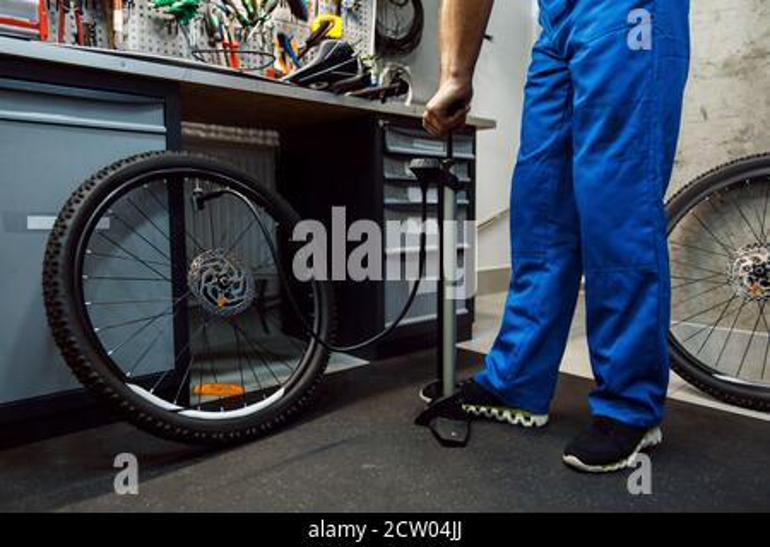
**Say whether the black sneaker at [610, 447] sits closer to the lens than the bicycle wheel at [183, 299] does. Return a boolean.**
true

**What distance is the blue trouser leg at [538, 243] from the camera at? In m, please.**
~1.58 m

**Is the black bicycle tire at [91, 358] less than 0.8 m from the camera? Return a boolean.**
false

**Determine whether the surface at [204, 28] is positioned farther from the camera than the disc brake rotor at [221, 282]. Return a boolean.**
true

**Hey, which is nearer the camera, the surface at [170, 253] or the surface at [656, 74]?**
the surface at [656, 74]

**Estimate the camera's range to the surface at [2, 99]. In m, please.**
~1.43 m

**Measure the straight-line distance from the disc brake rotor at [221, 282] to the black bicycle tire at [91, 358]. In m, please.**
~0.40 m

